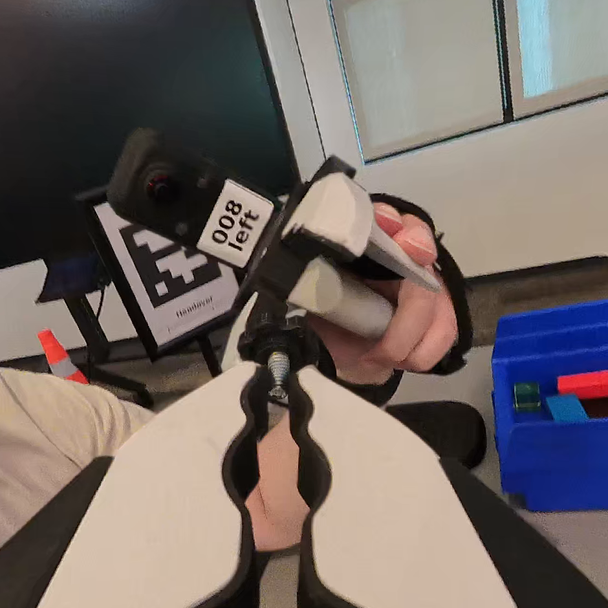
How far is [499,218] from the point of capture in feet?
9.229

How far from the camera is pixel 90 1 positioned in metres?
1.461

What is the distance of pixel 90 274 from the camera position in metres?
1.700

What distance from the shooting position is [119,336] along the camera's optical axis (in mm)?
2834

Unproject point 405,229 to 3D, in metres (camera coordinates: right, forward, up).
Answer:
(0.038, 0.212, 0.026)

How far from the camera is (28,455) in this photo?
401mm

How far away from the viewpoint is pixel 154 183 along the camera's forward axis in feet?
0.875

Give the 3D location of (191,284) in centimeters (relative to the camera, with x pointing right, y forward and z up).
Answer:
(-21.7, 99.8, 2.6)

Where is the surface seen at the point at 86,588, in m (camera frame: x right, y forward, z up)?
(-0.030, 0.064, -0.039)

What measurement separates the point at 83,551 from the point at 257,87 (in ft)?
4.812

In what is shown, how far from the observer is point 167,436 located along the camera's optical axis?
9.7 centimetres

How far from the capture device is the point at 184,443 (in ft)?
0.311

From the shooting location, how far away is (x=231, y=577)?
2.62 inches
